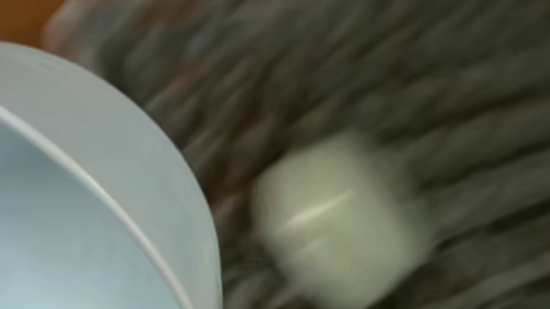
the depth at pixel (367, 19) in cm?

50.0 centimeters.

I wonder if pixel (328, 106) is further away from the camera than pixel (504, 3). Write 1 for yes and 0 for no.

0

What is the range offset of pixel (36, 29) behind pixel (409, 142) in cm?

8.5 centimeters.

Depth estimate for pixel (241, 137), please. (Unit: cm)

43.3 centimeters.

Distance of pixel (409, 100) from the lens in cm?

47.0 centimeters.

